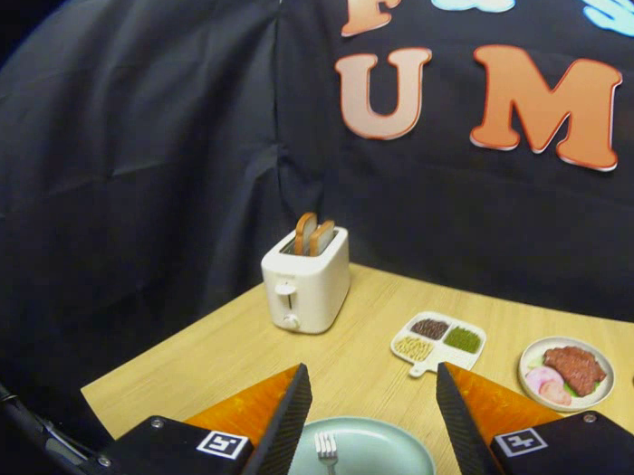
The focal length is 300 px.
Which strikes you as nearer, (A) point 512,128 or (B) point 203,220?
(A) point 512,128

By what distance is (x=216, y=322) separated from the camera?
1.992 feet

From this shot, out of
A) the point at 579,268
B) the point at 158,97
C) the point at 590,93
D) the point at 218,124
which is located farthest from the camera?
the point at 218,124

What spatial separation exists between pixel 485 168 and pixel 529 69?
0.303 metres

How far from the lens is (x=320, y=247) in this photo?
1.826ft

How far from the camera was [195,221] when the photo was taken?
0.870 meters

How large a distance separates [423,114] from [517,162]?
263 millimetres

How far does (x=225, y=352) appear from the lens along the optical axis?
512 mm

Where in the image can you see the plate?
(381, 470)

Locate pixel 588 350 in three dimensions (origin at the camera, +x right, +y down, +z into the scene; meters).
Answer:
(0.496, 0.249, 0.341)

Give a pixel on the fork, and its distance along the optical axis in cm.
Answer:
[330,459], 27.4 cm

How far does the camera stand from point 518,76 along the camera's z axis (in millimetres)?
441

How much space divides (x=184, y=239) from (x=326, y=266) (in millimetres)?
552

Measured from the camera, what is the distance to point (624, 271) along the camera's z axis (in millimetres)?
400

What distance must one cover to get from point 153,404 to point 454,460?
0.478m

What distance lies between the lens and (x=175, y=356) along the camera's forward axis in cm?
50.0

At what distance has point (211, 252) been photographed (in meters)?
0.943

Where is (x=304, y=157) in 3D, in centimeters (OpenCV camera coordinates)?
(-4.6, -29.3, 92.8)

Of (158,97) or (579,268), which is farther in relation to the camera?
(158,97)
